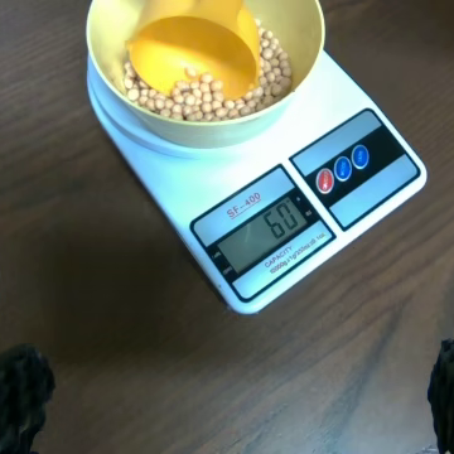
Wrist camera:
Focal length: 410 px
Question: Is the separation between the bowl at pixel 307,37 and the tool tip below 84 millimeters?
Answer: Nope

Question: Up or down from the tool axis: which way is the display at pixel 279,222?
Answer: Down

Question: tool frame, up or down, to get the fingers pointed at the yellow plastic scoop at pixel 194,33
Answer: Up

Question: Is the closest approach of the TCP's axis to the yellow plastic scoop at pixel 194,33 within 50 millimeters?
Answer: Nope

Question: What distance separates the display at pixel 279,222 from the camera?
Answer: Approximately 239 millimeters

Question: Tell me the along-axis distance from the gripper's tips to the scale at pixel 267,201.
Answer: Approximately 153 millimeters

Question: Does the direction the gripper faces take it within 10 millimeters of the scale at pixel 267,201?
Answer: Nope

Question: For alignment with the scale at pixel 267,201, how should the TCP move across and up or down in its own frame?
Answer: Right by 15 millimeters, down by 20 millimeters

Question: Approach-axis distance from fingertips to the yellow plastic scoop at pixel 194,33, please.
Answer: Approximately 165 millimeters

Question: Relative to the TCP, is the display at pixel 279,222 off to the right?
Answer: Yep

